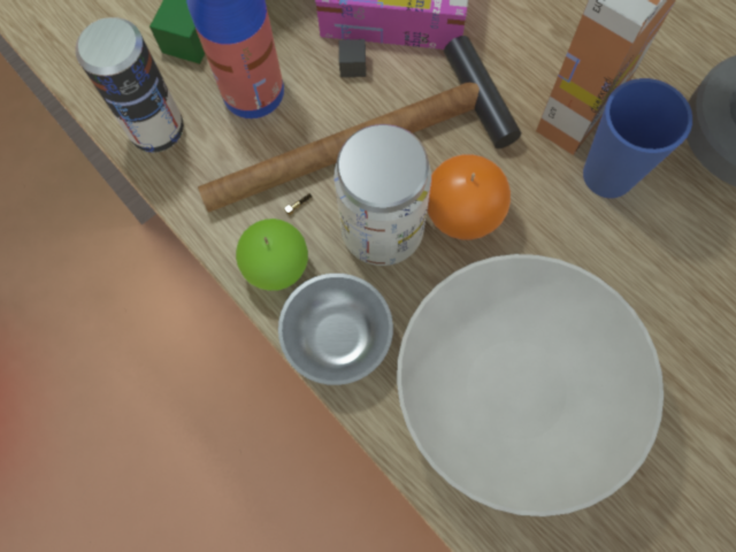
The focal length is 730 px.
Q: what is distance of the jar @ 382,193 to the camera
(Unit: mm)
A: Close to 521 mm.
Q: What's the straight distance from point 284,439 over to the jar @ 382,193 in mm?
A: About 884 mm.
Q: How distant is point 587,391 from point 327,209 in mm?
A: 271 mm
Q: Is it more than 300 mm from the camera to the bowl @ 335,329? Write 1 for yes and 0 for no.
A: 1
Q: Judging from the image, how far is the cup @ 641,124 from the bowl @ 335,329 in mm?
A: Estimated: 310 mm.
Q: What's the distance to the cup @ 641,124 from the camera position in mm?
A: Roughly 617 mm from the viewpoint.
